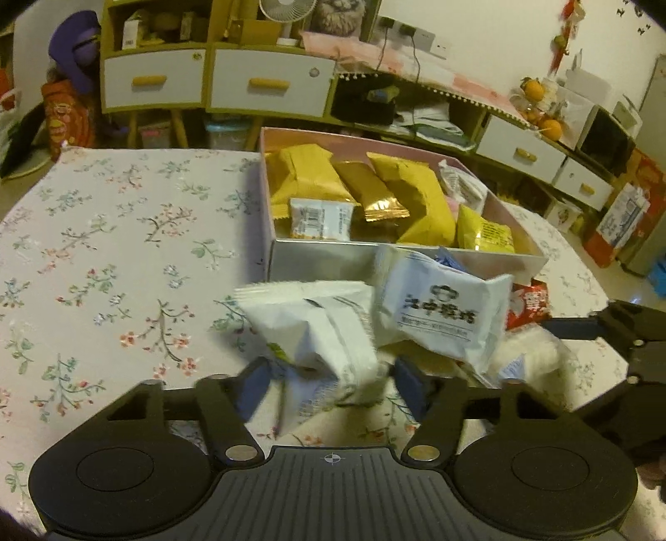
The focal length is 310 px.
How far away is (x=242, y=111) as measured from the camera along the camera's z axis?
0.830 meters

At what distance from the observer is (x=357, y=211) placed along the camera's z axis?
24.6 cm

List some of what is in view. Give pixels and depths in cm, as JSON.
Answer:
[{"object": "white folded snack pouch", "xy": [321, 329], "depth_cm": 13.7}]

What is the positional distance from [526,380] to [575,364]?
0.108 m

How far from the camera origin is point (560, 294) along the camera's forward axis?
29.2 centimetres

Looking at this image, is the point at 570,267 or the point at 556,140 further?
the point at 556,140

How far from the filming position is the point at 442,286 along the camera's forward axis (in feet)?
0.531

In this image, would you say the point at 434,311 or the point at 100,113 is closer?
the point at 434,311

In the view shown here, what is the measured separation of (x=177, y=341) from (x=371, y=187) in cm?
19.8

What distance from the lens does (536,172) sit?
103.6 cm

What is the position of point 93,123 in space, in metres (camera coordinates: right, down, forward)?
(-0.916, -0.625, 0.786)

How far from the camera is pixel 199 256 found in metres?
0.215

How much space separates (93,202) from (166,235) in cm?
11.0

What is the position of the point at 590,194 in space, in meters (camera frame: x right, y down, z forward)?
(1.269, -0.463, 1.099)

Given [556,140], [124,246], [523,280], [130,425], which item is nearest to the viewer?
[130,425]

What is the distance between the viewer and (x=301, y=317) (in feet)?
0.457

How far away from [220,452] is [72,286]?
0.200 m

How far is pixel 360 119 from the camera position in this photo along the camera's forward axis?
2.912ft
